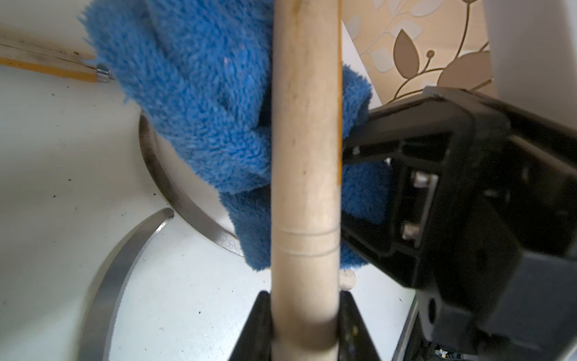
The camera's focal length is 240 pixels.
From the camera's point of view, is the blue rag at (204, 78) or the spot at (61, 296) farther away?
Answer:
Out of the spot at (61, 296) and the blue rag at (204, 78), the one further from the camera is the spot at (61, 296).
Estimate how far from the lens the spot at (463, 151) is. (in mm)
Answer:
The spot at (463, 151) has a depth from the camera of 70 millimetres.
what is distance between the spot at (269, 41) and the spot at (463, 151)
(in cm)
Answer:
Taking depth into account, the spot at (269, 41) and the spot at (463, 151) are 6.8 centimetres apart.
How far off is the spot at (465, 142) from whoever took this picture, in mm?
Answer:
In camera coordinates, the spot at (465, 142) has a depth of 69 millimetres.
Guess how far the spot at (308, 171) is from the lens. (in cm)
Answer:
The spot at (308, 171) sits 6.7 centimetres from the camera.
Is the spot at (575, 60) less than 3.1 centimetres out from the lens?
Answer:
no
